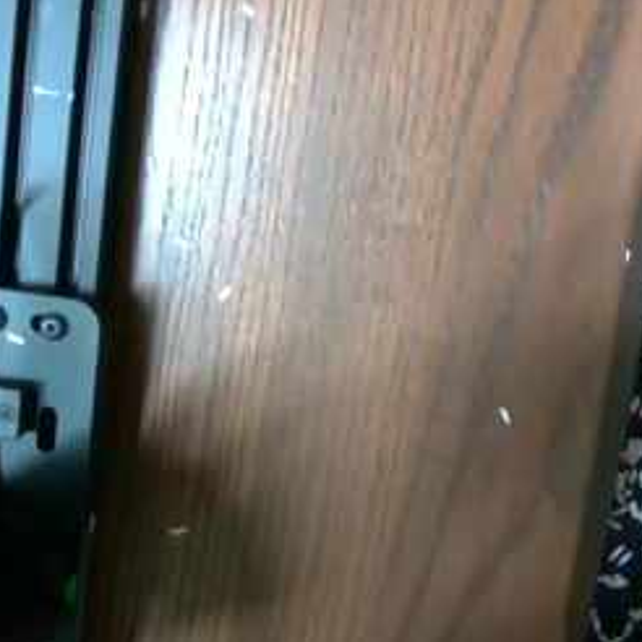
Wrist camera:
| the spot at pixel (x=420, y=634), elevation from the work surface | 0.0 cm |
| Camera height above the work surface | 29.1 cm |
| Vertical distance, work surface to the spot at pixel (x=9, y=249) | 2.0 cm |
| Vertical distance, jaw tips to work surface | 20.3 cm |
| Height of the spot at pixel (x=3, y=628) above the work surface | 5.6 cm |
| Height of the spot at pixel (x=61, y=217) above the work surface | 1.9 cm |
